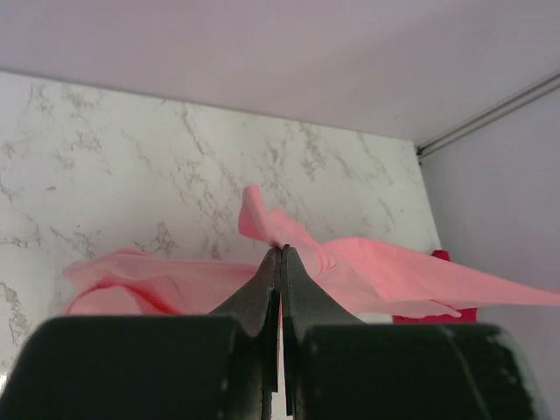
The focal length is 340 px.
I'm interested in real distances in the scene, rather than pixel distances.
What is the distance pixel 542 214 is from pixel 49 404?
2.969ft

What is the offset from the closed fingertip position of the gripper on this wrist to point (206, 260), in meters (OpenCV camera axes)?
(-0.122, 0.059, 0.393)

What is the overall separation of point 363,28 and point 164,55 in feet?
0.958

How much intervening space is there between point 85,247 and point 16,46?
0.273m

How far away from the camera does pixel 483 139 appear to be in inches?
32.81

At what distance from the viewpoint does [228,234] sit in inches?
22.57

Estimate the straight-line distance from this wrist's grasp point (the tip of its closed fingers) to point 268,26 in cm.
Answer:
42.2

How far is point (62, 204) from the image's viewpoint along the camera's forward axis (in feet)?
1.513

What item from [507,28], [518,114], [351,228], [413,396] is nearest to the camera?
[413,396]

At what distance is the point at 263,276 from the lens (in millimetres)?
106

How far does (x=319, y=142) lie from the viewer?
746 mm

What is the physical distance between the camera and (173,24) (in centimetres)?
44.2

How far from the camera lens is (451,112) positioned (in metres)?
0.796

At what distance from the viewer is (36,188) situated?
451 millimetres

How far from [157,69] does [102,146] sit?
142 millimetres

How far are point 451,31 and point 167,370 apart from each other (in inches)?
25.38

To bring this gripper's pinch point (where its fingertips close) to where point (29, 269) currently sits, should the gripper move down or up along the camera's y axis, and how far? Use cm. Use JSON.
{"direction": "down", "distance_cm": 5.3}

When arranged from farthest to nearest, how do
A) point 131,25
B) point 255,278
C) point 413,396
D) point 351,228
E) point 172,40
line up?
point 351,228, point 172,40, point 131,25, point 255,278, point 413,396

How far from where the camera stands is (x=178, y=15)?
42.9 centimetres

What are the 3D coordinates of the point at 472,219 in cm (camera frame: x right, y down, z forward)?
(46.9, 1.9, 85.5)

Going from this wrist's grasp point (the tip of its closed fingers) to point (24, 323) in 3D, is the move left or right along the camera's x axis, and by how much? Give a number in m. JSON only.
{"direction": "left", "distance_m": 0.309}

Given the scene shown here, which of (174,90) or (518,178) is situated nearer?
(174,90)

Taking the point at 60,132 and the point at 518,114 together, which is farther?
the point at 518,114

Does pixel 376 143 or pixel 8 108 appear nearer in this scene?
pixel 8 108

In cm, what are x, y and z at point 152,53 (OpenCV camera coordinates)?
(-18.9, -22.5, 48.6)

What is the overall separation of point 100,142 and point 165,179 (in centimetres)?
10.8

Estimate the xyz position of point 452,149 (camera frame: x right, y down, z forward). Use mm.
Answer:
(442, -164, 899)
